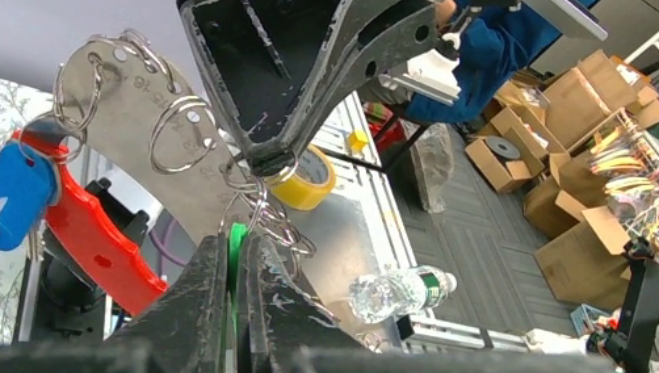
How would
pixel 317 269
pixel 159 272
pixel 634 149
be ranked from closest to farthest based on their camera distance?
pixel 159 272
pixel 317 269
pixel 634 149

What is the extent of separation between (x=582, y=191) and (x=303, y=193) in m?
2.800

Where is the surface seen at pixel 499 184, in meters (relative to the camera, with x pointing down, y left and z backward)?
(-0.012, -0.939, -3.348)

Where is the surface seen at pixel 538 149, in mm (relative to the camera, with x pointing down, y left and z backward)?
(-219, -1195, -3474)

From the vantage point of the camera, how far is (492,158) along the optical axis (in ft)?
11.068

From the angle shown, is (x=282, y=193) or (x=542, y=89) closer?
(x=282, y=193)

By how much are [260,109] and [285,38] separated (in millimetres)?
42

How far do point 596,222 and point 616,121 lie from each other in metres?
1.061

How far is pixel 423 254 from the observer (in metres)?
2.536

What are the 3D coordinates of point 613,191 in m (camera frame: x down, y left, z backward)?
(0.022, -1.401, -3.038)

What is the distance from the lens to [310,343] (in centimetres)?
8.0

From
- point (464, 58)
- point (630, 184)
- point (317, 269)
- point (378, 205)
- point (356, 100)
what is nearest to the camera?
point (317, 269)

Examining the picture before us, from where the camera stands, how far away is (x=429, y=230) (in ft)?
8.819

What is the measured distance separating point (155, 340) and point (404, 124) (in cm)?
209.7

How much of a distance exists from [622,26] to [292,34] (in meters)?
4.899

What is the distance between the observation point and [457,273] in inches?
102.52

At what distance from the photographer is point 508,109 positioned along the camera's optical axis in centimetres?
363.3

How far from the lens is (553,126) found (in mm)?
3854

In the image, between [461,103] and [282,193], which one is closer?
[282,193]

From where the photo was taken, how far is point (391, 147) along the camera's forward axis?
223.5cm

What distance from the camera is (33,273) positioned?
0.541 m

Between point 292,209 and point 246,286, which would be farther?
point 292,209

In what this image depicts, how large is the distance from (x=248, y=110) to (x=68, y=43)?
62.4 centimetres
